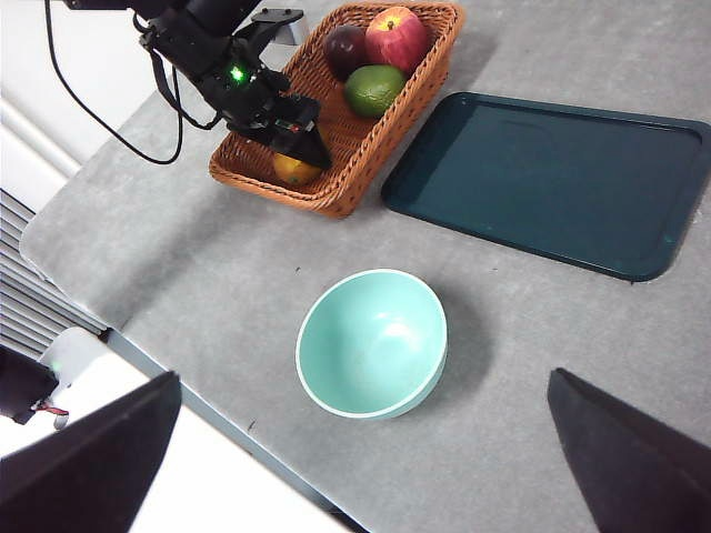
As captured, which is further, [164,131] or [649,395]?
[164,131]

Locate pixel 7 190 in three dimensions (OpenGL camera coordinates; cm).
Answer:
(-93.6, 19.6, -131.6)

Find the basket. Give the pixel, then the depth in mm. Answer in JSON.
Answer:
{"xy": [333, 191], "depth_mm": 463}

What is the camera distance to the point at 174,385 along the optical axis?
12.1 cm

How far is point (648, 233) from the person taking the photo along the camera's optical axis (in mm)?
392

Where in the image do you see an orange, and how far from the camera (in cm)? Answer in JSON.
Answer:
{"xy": [291, 169], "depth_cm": 53.4}

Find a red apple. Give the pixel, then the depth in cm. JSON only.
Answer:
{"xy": [396, 37], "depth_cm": 53.2}

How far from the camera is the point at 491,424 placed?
1.197 ft

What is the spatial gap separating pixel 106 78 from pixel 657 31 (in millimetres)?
1371

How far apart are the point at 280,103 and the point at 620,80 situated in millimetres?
329

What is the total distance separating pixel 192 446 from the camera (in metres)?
0.448

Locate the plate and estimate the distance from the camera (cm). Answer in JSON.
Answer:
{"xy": [550, 178], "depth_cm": 45.3}

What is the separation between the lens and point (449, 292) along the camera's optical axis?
0.436m

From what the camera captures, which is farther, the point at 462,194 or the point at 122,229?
the point at 122,229

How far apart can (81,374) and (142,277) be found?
12.3cm

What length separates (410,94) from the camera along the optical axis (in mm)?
498

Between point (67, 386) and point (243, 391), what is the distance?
22.5 centimetres

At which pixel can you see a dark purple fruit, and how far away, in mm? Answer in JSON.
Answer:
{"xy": [347, 48], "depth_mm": 572}

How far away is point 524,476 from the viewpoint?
339 mm

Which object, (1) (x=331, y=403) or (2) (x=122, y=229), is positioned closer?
(1) (x=331, y=403)

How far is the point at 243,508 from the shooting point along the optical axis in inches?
15.76

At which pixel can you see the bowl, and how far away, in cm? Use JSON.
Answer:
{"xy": [371, 341], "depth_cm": 43.3}

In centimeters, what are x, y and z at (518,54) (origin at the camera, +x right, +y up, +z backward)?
(17.1, 23.4, -55.9)
